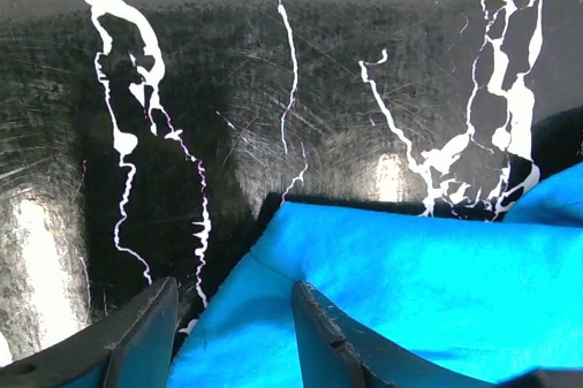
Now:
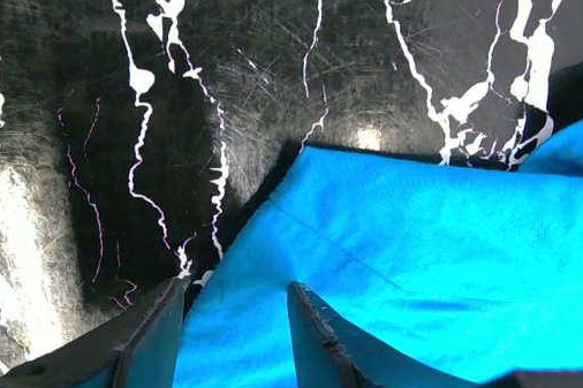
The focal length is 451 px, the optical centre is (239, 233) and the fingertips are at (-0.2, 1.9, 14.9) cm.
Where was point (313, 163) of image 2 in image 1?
[291, 217]
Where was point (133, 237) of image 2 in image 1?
[119, 288]
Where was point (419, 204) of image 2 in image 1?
[399, 256]
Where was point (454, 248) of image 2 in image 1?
[437, 298]
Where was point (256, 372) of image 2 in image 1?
out of view
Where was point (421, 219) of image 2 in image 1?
[401, 270]
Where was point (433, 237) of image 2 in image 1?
[414, 288]
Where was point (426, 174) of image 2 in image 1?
[405, 226]
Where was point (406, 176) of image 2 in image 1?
[384, 229]
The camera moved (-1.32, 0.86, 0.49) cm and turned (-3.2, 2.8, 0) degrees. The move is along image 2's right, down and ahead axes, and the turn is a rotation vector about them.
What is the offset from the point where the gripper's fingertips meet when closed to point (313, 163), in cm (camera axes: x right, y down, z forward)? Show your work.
In image 1: (291, 217)
Lens distortion: small
Corrected for the turn = (291, 217) rotated by (3.2, -2.8, 0) degrees = (269, 192)
Shift in x = 269 − 313 = -44 px
Pixels from centre = 269 − 239 = 30 px
Depth = (focal length × move right − pixels from centre × move ahead) / shift = (451 × (-1.32) − 30 × 0.49) / (-44) = (-595.32 − 14.7) / (-44) = -610.02 / (-44) = 13.9 cm
Right of the camera = (x − centre x) × depth / focal length = (313 − 239) × 13.9 / 451 = 2.3 cm
Down from the camera = (y − centre y) × depth / focal length = (163 − 233) × 13.9 / 451 = -2.2 cm
Offset = (right, down, depth) − fingertips = (2.3, -2.2, 13.9) − (-0.2, 1.9, 14.9) = (2.5, -4.1, -1.0) cm
Between the fingers? no
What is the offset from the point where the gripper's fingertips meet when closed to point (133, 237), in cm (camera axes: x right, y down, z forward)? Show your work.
In image 1: (119, 288)
Lens distortion: small
Corrected for the turn = (119, 288) rotated by (3.2, -2.8, 0) degrees = (96, 263)
Shift in x = 96 − 133 = -37 px
Pixels from centre = 96 − 239 = -143 px
Depth = (focal length × move right − pixels from centre × move ahead) / shift = (451 × (-1.32) − (-143) × 0.49) / (-37) = (-595.32 − (-70.07)) / (-37) = -525.25 / (-37) = 14.2 cm
Right of the camera = (x − centre x) × depth / focal length = (133 − 239) × 14.2 / 451 = -3.3 cm
Down from the camera = (y − centre y) × depth / focal length = (237 − 233) × 14.2 / 451 = 0.1 cm
Offset = (right, down, depth) − fingertips = (-3.3, 0.1, 14.2) − (-0.2, 1.9, 14.9) = (-3.1, -1.8, -0.7) cm
Between the fingers? maybe
